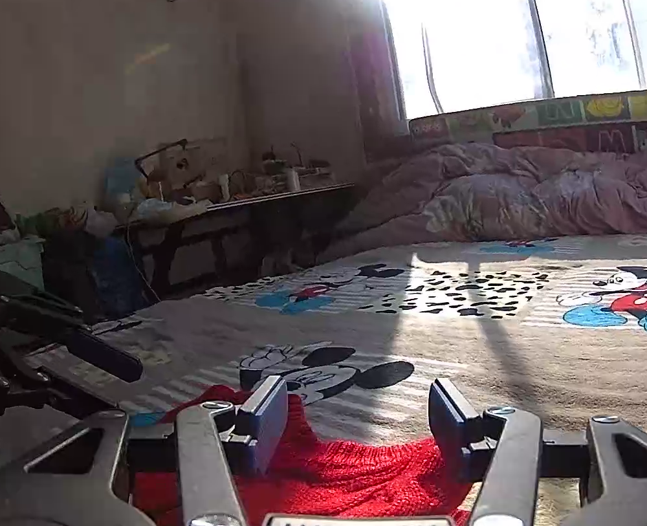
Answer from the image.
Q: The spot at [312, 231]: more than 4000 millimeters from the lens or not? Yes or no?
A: No.
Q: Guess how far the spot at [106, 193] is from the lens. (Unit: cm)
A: 181.6
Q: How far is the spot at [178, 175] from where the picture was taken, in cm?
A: 201.0
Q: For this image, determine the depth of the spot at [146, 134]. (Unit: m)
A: 2.051
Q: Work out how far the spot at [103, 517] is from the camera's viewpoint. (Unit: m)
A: 0.054
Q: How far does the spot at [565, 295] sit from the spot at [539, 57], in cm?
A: 127.4
